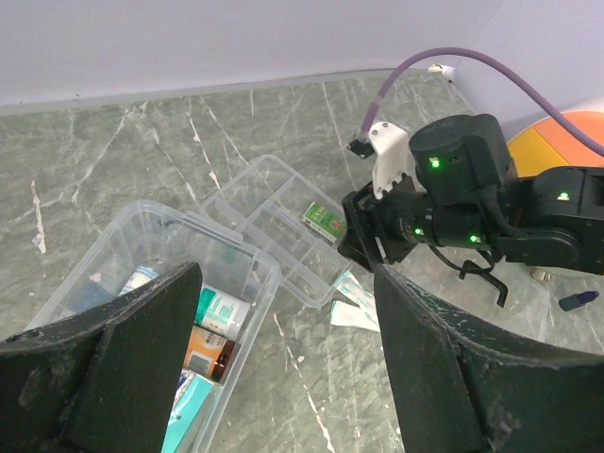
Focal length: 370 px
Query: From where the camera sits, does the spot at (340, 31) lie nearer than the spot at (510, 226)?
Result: No
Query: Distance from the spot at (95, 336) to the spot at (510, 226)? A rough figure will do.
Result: 31 centimeters
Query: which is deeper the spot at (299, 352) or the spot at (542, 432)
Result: The spot at (299, 352)
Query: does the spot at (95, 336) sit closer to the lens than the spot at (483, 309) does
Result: Yes
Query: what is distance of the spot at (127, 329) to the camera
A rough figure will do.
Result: 9 centimeters
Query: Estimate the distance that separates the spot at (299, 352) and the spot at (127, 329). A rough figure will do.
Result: 38 centimeters
